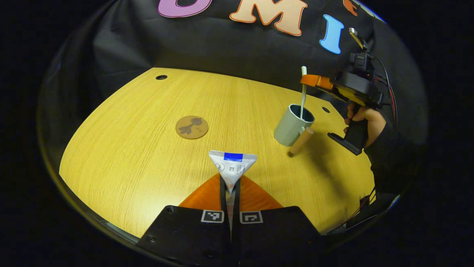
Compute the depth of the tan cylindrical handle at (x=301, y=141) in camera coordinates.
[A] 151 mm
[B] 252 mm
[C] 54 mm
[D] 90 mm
[B]
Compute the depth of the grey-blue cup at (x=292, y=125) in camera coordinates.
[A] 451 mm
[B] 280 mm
[B]
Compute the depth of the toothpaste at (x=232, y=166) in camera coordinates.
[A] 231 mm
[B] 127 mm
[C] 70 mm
[B]
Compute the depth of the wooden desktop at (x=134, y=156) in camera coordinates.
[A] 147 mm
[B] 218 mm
[B]
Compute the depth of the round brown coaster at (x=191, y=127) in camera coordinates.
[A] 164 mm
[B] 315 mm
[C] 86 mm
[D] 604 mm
[B]
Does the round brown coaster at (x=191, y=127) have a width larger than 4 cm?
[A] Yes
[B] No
[A]
